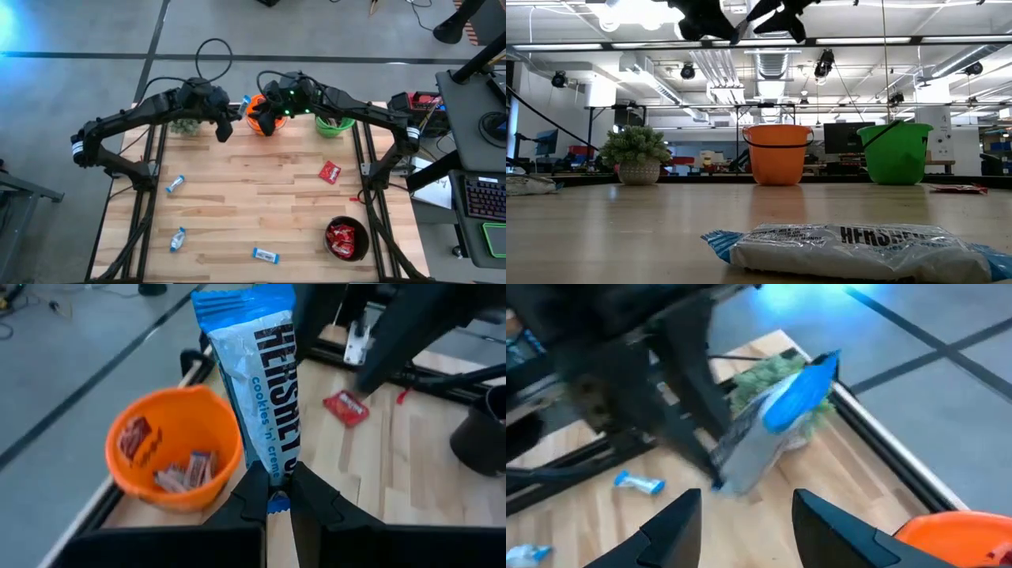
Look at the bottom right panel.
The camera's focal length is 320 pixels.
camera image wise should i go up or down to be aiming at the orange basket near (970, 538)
Should be down.

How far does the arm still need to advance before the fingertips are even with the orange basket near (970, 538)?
5.8 inches or so.

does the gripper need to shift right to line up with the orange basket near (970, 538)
Yes.

